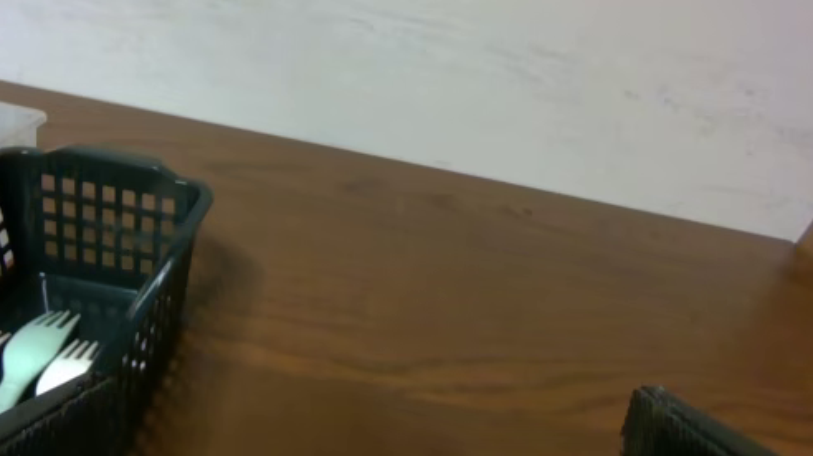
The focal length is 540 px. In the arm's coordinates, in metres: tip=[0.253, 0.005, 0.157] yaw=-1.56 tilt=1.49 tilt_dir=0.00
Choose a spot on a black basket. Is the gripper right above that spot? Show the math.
Black basket: at (93, 245)
Going straight down, the gripper lands: below the image
Gap right in the image ≈ -0.158 m
Gap up in the image ≈ 0.220 m
Image right, in the arm's axes = (cos(yaw), sin(yaw)) = (cos(-1.56), sin(-1.56)) = (0.011, -1.000)
Image up, in the arm's axes = (-sin(yaw), cos(yaw)) = (1.000, 0.011)
Move = gap right * image right + gap up * image up = -0.158 * (0.011, -1.000) + 0.220 * (1.000, 0.011) = (0.218, 0.160) m
New position = tip + move = (0.253, 0.005) + (0.218, 0.160) = (0.471, 0.165) m
Distance to move = sqrt(0.218^2 + 0.160^2) = 0.270 m
Lined up (within 0.02 m)? 0.270 >= 0.02, so no
